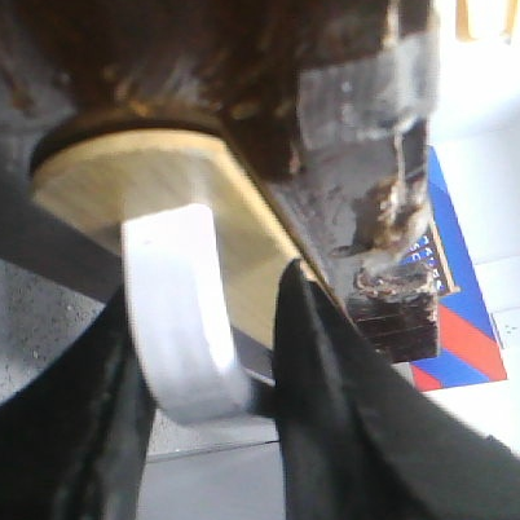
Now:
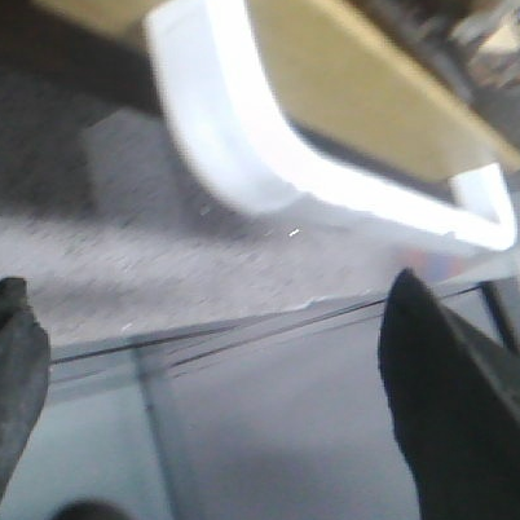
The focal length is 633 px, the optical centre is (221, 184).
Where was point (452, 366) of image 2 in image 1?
on the gripper
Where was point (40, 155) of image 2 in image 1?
out of view
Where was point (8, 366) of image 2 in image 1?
on the gripper
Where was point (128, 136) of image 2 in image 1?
out of view
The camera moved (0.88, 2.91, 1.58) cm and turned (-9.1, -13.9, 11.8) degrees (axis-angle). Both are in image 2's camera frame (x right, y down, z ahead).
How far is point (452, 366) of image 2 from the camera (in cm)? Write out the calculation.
In image 1: it moves with the camera, so can't triangulate
Depth: about 9.0 cm
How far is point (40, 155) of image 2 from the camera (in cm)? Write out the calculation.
In image 1: out of view, so can't triangulate
Depth: about 25.8 cm
